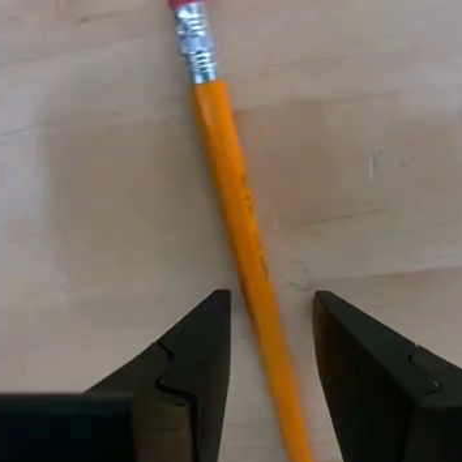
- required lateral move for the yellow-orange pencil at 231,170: left
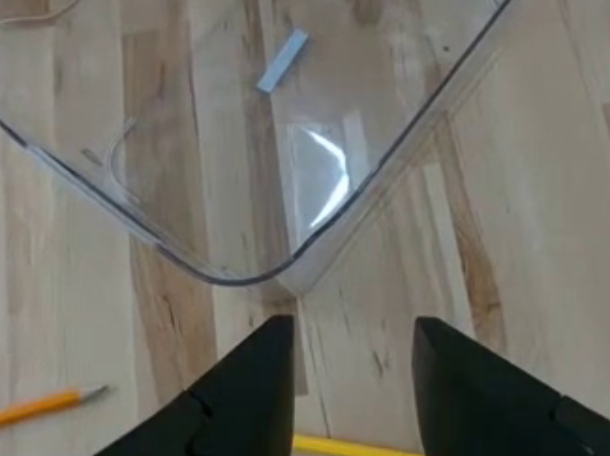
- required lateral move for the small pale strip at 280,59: left
